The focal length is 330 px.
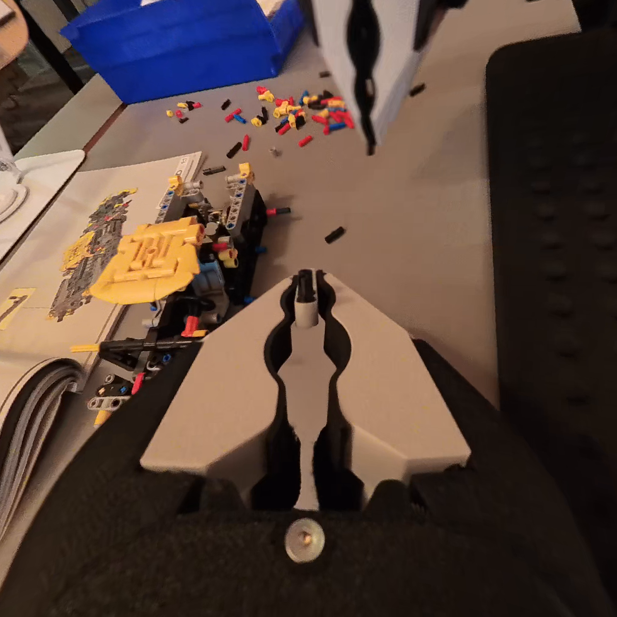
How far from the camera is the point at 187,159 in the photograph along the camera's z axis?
374 mm

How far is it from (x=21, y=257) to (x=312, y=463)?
38.6 centimetres

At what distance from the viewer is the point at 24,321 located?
0.983 feet

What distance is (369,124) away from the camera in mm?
220

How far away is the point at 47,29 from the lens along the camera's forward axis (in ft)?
10.464

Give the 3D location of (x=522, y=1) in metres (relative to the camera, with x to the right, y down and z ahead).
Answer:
(0.237, -0.339, 0.364)

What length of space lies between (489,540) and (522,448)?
2.2 cm

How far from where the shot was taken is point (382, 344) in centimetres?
9.3

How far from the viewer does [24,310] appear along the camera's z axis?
0.309 m

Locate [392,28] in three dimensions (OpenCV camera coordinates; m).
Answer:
(0.044, -0.144, 0.171)

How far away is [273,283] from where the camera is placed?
0.251 metres

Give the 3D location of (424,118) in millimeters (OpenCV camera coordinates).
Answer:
(108, -175, 305)

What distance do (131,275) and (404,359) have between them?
6.69 inches

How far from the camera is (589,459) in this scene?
131mm

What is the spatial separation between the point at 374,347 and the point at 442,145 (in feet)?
0.841

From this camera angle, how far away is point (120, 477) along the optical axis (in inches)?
2.45

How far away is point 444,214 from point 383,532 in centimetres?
23.3

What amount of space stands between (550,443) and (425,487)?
113 mm
